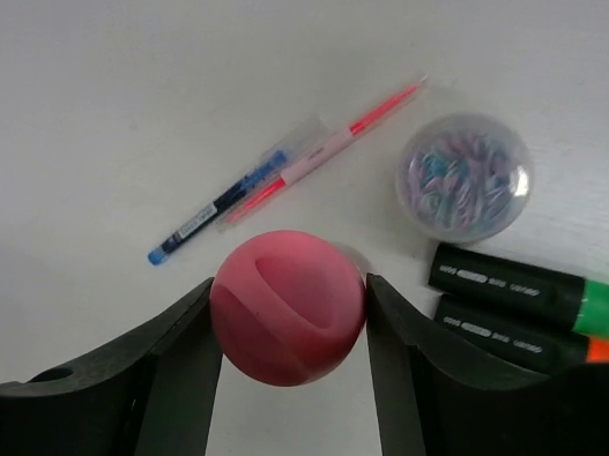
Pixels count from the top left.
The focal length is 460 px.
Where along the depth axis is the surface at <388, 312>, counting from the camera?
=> 107 millimeters
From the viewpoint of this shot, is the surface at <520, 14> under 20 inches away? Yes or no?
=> yes
